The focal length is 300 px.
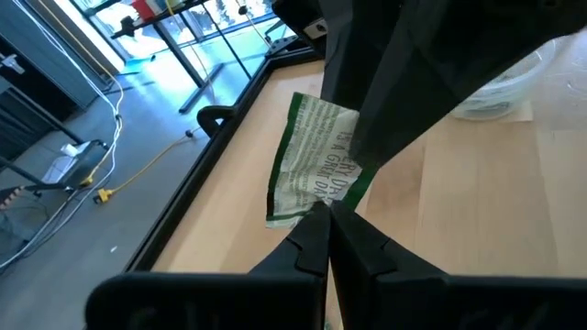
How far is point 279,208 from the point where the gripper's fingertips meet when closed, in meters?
0.018

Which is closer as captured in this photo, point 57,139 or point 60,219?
point 60,219

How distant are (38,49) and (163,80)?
1.508 metres

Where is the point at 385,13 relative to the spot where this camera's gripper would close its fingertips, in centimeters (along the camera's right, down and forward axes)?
(2.6, -8.1, 0.9)

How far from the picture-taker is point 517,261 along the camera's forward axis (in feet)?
0.686

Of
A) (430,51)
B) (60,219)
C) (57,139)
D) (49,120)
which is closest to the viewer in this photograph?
(430,51)

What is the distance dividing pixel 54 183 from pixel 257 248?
3.096 meters

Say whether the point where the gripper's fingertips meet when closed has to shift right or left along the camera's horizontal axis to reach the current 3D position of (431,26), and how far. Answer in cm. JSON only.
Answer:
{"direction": "right", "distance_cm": 2.7}

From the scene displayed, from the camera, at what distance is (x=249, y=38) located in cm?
327.9

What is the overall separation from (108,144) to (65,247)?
129.2 centimetres

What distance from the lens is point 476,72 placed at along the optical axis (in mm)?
91

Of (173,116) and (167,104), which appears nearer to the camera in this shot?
(173,116)

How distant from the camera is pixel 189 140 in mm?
2405

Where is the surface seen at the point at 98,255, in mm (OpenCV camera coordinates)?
(-1258, 556, 1872)

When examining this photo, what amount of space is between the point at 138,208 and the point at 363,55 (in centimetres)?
225.4

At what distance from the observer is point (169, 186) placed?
2.071m

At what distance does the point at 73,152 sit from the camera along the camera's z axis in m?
2.840

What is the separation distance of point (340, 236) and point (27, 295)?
262.4cm

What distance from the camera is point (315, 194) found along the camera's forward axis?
11.3 cm

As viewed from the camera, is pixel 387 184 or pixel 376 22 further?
pixel 387 184

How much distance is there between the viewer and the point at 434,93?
0.090 metres

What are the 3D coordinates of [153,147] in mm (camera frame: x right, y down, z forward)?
(-1247, -183, 2590)

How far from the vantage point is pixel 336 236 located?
0.087 meters

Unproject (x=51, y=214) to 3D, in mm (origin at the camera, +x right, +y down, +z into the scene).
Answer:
(-2077, 400, 2496)

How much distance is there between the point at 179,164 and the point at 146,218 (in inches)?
18.58

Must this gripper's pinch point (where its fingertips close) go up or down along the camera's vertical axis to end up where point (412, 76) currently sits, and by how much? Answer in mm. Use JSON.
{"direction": "up", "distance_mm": 46}

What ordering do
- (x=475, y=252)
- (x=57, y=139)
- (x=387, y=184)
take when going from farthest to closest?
(x=57, y=139) → (x=387, y=184) → (x=475, y=252)
